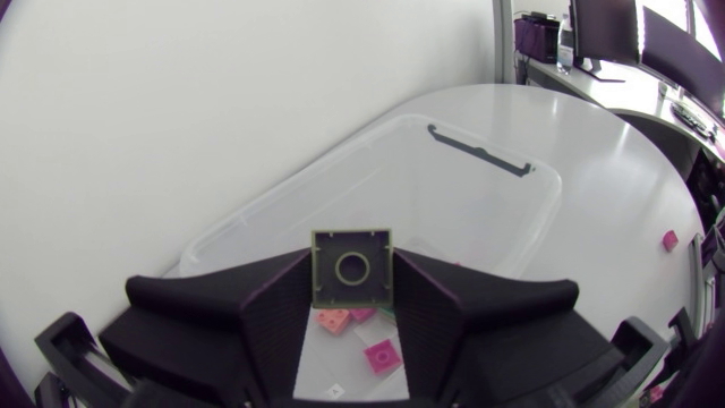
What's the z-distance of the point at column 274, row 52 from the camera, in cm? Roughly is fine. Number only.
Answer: 42
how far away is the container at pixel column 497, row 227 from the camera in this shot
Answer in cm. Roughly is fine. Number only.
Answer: 26
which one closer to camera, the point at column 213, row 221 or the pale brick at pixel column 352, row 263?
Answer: pale brick at pixel column 352, row 263
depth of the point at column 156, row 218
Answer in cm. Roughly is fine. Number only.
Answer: 36
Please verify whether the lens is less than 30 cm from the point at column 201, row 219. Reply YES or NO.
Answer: NO
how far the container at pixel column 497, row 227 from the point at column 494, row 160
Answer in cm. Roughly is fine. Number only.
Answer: 9
